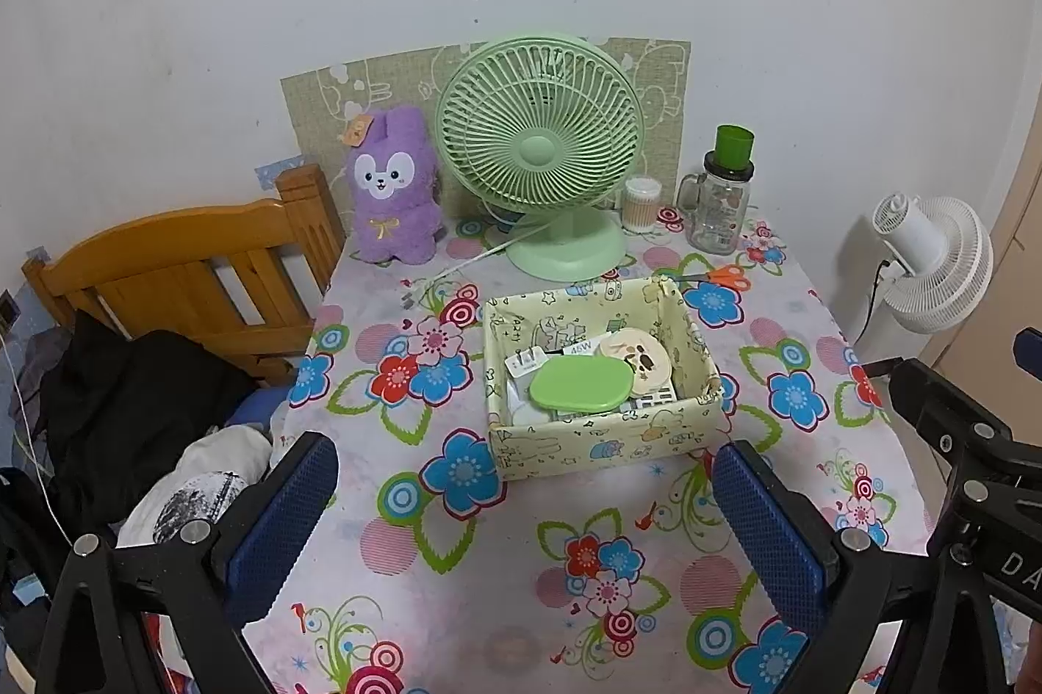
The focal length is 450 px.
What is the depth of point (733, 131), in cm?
53.0
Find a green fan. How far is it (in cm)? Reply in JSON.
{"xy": [539, 124], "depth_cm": 40.5}
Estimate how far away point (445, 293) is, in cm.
60.0
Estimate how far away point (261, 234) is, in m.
0.66
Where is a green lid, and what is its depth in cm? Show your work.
Location: (572, 382)
Edge pixels: (532, 381), (631, 387)
Apparent span = sqrt((631 - 532)^2 + (387 - 381)^2) = 99 px
Physical span: about 9.0 cm
Distance from the camera = focal length * physical span / apparent span = 450 * 9.0 / 99 = 40.9 cm
